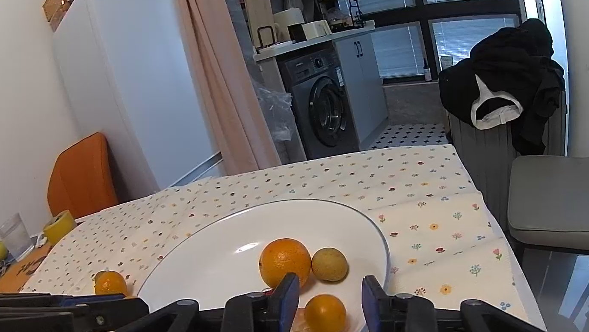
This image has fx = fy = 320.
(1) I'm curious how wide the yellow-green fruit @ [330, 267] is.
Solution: 27 mm
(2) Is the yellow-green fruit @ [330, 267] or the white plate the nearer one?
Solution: the yellow-green fruit
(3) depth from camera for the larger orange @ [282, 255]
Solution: 228 mm
